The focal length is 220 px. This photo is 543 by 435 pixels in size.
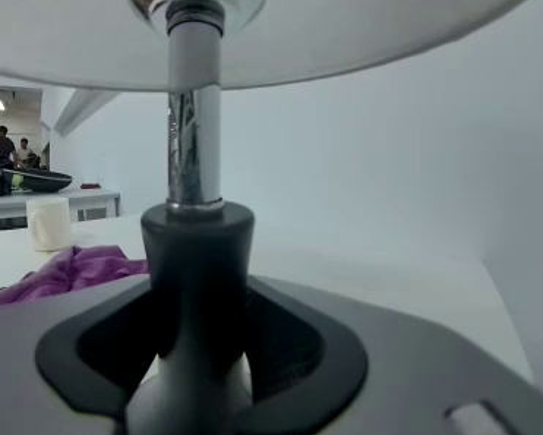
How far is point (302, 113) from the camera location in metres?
0.423

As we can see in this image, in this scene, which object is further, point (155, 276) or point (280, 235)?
point (280, 235)

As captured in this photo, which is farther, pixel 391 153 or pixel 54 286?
pixel 391 153

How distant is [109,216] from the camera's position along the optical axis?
966 millimetres

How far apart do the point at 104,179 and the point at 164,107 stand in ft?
2.584

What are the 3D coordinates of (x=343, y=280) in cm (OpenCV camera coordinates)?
(10.1, 8.8, 32.1)

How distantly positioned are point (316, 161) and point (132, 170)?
0.843m

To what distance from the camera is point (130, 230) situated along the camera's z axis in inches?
17.26

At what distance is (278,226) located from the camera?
0.503 metres

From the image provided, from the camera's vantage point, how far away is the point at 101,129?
1.051 metres

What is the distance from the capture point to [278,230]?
0.501m

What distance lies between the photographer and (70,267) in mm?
199

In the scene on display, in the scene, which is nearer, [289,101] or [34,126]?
[289,101]

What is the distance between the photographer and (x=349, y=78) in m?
0.360

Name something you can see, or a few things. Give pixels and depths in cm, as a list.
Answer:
- lamp [195,239]: 6.9 cm

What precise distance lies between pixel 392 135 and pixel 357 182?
98 mm

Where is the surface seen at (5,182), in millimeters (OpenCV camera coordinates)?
(-1387, -105, 625)

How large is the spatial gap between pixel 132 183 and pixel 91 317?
3.335ft
